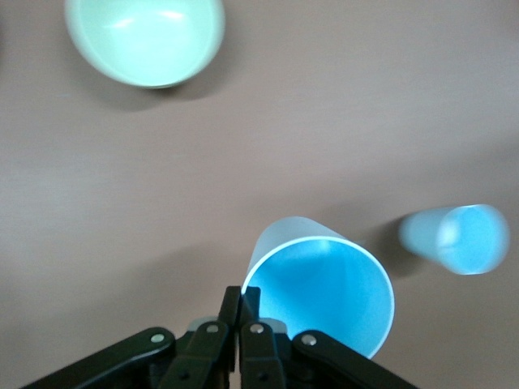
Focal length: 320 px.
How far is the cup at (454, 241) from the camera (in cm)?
35.3
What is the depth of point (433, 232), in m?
0.356
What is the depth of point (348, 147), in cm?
40.0
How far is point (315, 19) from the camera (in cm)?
38.8
